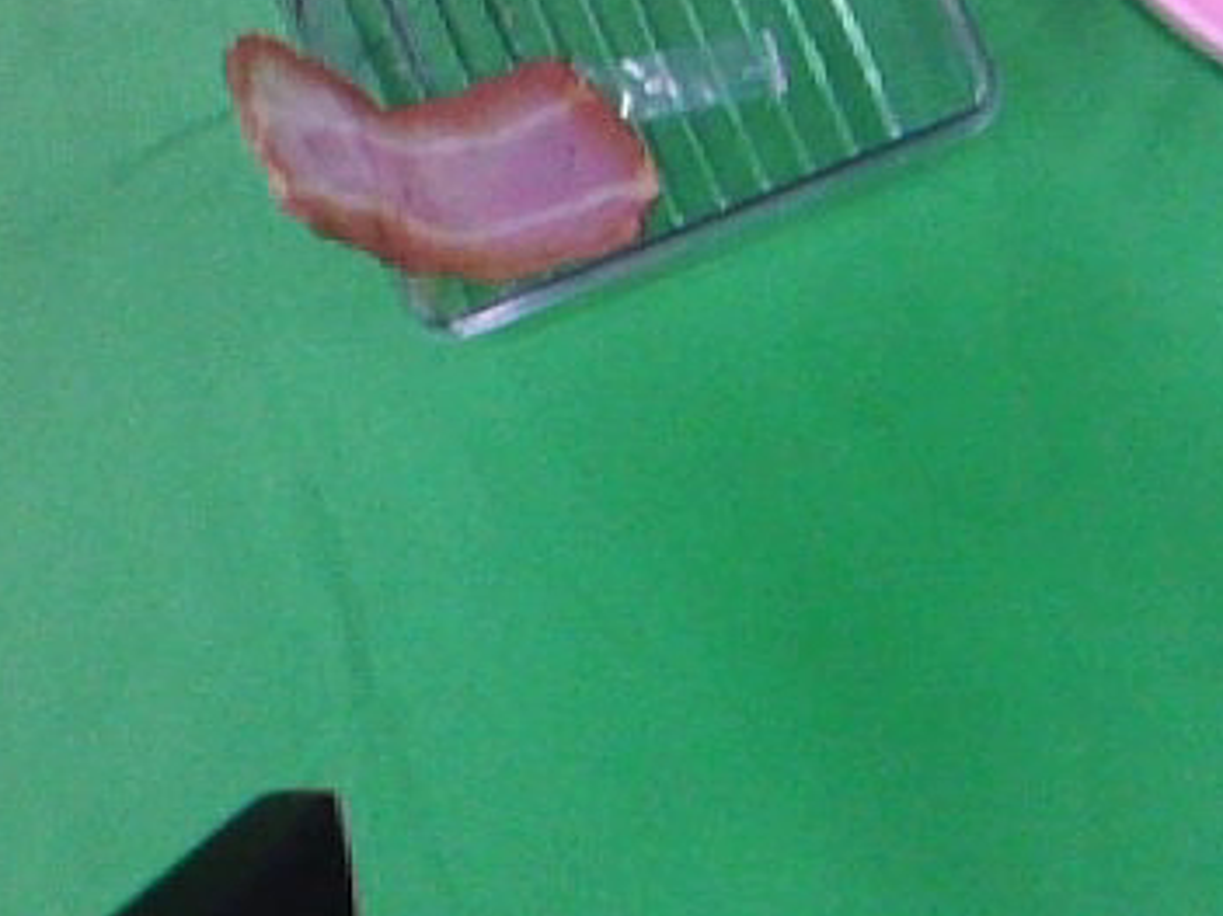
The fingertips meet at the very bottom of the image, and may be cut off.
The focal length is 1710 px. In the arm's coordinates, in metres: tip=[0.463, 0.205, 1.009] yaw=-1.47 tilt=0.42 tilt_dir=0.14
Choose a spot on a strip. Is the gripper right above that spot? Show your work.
Strip: at (506, 179)
Going straight down, the gripper lands at: (781, 660)
Gap right in the picture: about -0.066 m
Gap up in the picture: about 0.110 m
Picture right, in the arm's axes = (cos(yaw), sin(yaw)) = (cos(-1.47), sin(-1.47)) = (0.101, -0.995)
Picture up, in the arm's axes = (-sin(yaw), cos(yaw)) = (0.995, 0.101)
Move = gap right * picture right + gap up * picture up = -0.066 * (0.101, -0.995) + 0.110 * (0.995, 0.101) = (0.103, 0.077) m
Goal = tip + move = (0.463, 0.205) + (0.103, 0.077) = (0.566, 0.282) m
Length of the move = sqrt(0.103^2 + 0.077^2) = 0.129 m
Lined up (within 0.02 m)? 0.129 >= 0.02, so no
